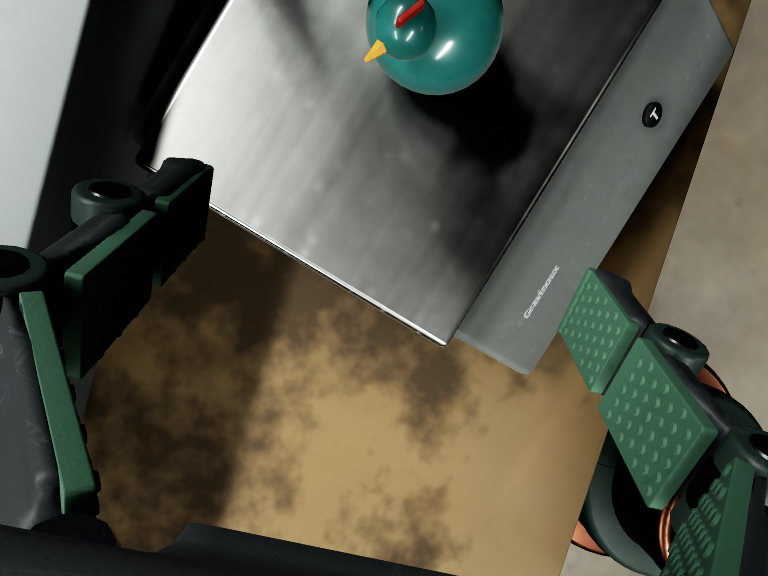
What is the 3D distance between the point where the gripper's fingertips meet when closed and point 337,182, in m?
0.20

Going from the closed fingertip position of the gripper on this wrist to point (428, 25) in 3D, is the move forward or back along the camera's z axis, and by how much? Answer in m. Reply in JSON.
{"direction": "forward", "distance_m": 0.105}

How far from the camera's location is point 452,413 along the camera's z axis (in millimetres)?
486

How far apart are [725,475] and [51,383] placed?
0.12m

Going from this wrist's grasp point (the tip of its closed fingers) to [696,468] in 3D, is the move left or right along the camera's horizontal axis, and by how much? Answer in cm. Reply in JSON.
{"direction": "right", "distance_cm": 6.5}

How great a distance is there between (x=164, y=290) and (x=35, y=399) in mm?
405

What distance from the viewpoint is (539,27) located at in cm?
35.8

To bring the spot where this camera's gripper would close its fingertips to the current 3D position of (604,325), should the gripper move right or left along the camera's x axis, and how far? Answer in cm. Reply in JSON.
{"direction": "right", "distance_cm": 5.8}

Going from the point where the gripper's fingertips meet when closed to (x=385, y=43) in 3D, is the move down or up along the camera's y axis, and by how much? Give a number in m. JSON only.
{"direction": "up", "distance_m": 0.113}

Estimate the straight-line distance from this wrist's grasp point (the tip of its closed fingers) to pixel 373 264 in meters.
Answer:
0.19

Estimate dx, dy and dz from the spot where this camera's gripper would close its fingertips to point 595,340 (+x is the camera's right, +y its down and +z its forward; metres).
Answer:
(0.057, 0.022, -0.007)

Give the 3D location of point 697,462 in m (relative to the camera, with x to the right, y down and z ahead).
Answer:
(0.069, 0.038, 0.125)

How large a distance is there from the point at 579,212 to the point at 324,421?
26.2 cm

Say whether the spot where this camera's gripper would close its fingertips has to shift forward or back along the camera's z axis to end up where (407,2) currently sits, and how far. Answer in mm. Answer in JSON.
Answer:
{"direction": "forward", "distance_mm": 101}

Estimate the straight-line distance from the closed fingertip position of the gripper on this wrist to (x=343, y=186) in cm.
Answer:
19.8

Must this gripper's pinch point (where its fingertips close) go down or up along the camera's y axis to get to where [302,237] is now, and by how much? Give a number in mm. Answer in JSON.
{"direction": "up", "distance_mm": 25}

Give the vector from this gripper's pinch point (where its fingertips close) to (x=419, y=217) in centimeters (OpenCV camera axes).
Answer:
(1.9, -3.8, 19.3)

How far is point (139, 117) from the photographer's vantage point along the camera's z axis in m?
0.40

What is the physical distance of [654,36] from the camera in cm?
38.7

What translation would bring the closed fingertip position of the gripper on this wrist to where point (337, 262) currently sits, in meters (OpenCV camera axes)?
(-0.033, -0.009, 0.192)
